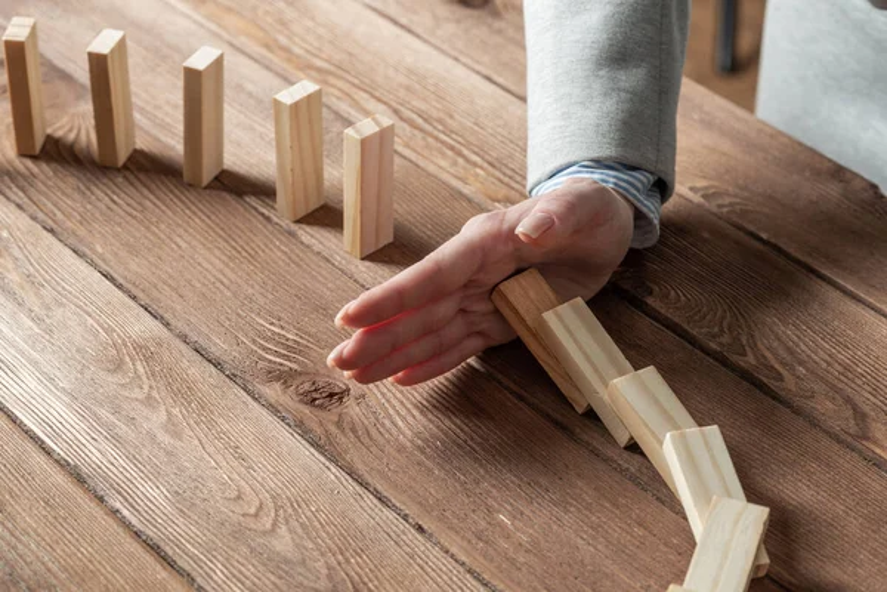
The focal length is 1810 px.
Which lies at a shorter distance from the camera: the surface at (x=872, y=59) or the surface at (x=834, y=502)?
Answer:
That would be the surface at (x=834, y=502).
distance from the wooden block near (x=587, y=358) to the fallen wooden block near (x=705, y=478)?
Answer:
Roughly 8.5 cm.
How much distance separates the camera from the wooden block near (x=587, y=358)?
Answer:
Maybe 83.4 cm.
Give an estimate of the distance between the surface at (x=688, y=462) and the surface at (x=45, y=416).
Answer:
My estimate is 29.1 cm.
